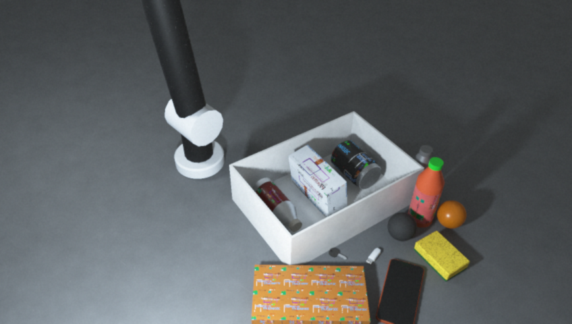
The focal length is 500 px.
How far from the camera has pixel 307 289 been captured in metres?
1.040

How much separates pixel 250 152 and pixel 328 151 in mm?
215

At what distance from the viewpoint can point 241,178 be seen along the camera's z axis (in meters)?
1.150

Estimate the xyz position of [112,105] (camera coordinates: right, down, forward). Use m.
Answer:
(-0.534, -0.173, 1.541)

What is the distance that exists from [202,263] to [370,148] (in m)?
0.531

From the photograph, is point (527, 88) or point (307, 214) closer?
point (307, 214)

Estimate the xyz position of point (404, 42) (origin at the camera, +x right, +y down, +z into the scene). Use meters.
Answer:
(0.434, -0.436, 1.835)

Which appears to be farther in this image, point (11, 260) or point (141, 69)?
point (141, 69)

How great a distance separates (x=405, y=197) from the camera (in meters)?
1.220

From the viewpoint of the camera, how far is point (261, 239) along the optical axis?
1174mm

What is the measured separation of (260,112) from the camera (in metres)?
1.525

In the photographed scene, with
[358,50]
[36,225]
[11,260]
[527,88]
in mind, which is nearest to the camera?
[11,260]

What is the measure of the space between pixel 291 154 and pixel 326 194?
0.155 meters

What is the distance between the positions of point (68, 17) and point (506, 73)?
5.352 feet

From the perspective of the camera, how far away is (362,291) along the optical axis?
3.409 ft

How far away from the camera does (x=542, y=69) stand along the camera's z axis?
1.715 metres

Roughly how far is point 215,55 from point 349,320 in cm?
109.7

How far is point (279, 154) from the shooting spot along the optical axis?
125.8 cm

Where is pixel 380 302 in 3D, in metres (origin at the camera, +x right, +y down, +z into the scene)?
(0.197, 0.293, 1.049)

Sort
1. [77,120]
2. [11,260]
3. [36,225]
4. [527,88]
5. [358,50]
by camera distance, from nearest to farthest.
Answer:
[11,260]
[36,225]
[77,120]
[527,88]
[358,50]

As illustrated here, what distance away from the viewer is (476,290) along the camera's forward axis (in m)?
1.081

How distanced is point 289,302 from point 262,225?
0.658ft
